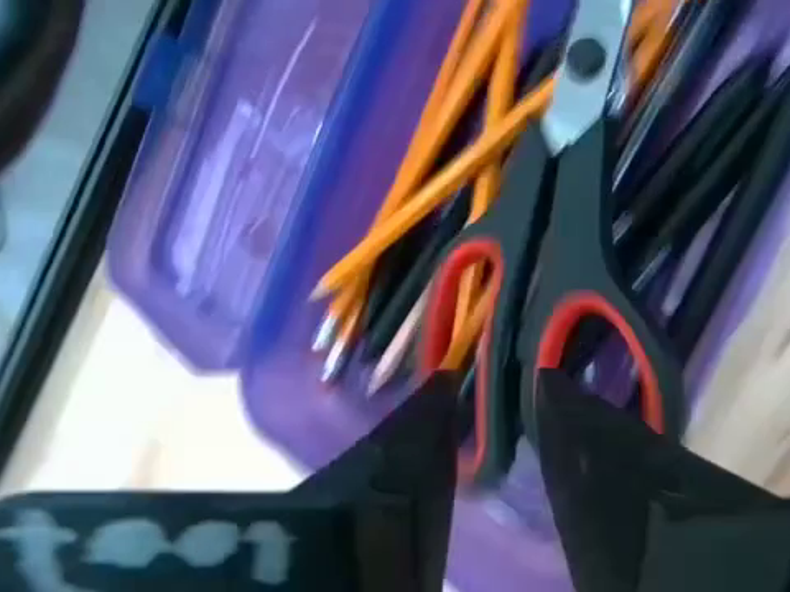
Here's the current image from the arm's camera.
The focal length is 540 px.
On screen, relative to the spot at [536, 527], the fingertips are higher.
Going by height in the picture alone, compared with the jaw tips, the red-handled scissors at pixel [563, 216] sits higher.
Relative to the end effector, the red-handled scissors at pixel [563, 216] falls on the right.
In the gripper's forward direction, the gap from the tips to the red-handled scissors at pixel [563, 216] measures 1 inch.
